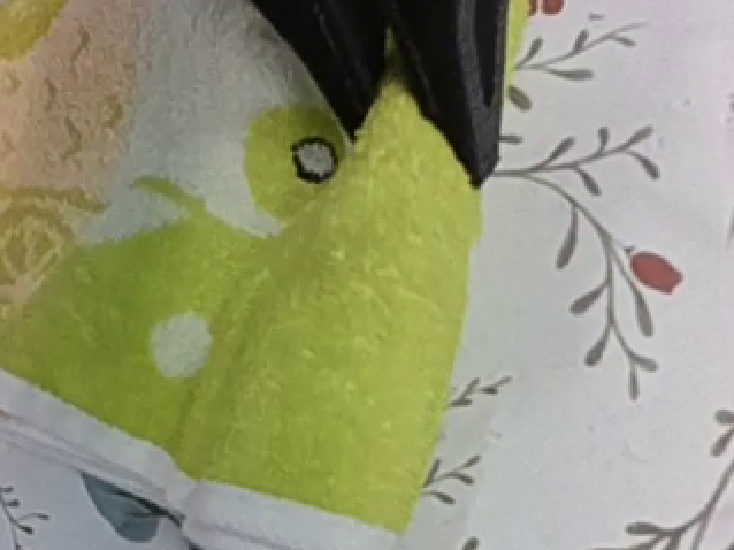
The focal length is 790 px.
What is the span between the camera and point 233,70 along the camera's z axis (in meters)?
0.162

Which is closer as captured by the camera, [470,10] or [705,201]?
[470,10]

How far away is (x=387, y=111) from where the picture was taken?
132mm

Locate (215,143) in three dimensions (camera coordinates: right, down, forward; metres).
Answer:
(-0.031, -0.028, 0.160)

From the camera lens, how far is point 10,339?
14.5 centimetres

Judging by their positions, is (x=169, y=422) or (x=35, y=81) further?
(x=35, y=81)

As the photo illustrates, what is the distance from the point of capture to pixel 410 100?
13.2cm

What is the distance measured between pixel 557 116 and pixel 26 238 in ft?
0.410

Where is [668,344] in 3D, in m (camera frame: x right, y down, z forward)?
(0.056, 0.012, 0.138)

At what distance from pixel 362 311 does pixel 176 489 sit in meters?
0.055

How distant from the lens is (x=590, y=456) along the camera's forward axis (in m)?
0.134

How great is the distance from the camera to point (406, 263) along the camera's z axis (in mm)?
125

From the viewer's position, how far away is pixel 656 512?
0.414ft

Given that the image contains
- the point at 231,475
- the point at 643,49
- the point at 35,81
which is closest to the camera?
the point at 231,475

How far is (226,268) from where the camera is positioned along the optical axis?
0.505ft

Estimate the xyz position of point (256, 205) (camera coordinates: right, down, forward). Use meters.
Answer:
(-0.022, -0.014, 0.155)

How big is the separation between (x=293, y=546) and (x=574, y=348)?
0.066 metres

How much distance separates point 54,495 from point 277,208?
8.3 centimetres

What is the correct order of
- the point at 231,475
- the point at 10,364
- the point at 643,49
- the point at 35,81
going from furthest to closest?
the point at 35,81 > the point at 643,49 > the point at 10,364 > the point at 231,475

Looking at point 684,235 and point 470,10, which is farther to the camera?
point 684,235

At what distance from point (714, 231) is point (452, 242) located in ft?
0.181

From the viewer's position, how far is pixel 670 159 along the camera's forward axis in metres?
0.152

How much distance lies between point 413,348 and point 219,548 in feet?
0.140
